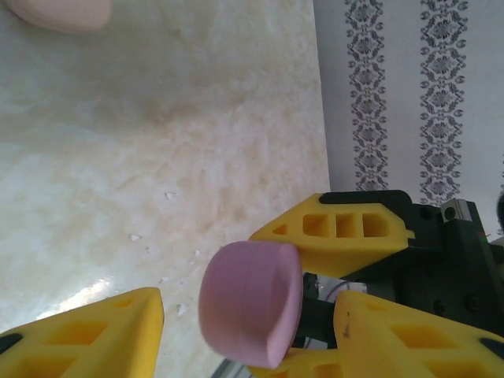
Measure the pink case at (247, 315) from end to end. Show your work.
True size ≈ 3.9 cm
Edges: (241, 361), (258, 241)
Size in pixels = √((258 − 241)² + (361 − 241)²) = 121 px
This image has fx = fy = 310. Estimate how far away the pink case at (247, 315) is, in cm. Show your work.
Depth = focal length × true size / size in pixels = 310 × 3.9 / 121 = 10.0 cm
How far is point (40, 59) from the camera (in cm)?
19.6
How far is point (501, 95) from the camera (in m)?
0.53
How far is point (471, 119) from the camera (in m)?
0.56
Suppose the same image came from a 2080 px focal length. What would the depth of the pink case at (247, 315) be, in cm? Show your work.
Depth = focal length × true size / size in pixels = 2080 × 3.9 / 121 = 67.0 cm
